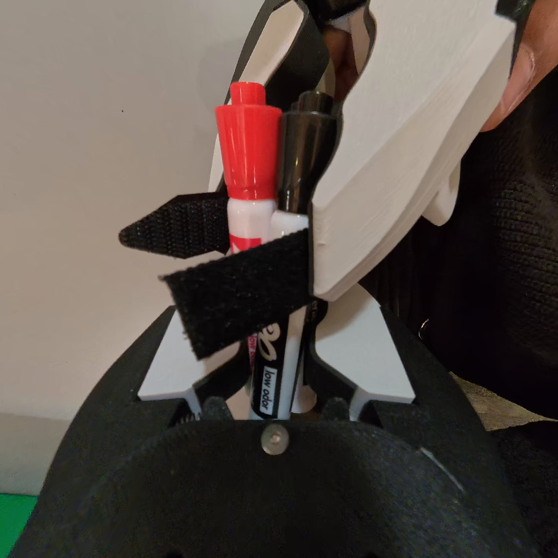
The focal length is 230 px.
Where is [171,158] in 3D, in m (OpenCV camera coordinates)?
(-0.071, -0.080, 0.155)

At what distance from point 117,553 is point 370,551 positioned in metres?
0.040

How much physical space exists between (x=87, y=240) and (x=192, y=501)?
0.181 meters

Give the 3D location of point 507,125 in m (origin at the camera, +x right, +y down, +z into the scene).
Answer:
(0.171, -0.115, 0.176)

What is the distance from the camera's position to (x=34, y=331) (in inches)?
6.92

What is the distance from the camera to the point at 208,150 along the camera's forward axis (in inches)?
6.17

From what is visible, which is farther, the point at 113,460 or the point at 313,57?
the point at 313,57

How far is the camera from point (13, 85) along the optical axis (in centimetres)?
13.5

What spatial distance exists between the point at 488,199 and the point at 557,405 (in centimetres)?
18.6

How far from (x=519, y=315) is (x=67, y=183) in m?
0.323

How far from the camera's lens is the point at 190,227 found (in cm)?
7.3

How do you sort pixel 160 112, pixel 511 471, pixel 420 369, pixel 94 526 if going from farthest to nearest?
pixel 511 471 → pixel 160 112 → pixel 420 369 → pixel 94 526

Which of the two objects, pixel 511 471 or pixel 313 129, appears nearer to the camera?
pixel 313 129

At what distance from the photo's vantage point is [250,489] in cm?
4.3

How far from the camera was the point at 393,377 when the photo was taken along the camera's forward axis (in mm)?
67

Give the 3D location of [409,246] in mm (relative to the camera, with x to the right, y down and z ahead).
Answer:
(134, -34, 243)

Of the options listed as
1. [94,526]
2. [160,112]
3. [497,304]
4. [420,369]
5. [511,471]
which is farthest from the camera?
[511,471]

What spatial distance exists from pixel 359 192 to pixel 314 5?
9.1cm

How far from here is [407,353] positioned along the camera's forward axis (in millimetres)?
74

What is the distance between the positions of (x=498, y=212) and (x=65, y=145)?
0.976 feet

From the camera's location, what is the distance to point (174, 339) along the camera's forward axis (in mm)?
78

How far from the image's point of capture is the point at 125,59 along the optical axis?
138 mm

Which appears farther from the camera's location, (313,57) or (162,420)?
(313,57)
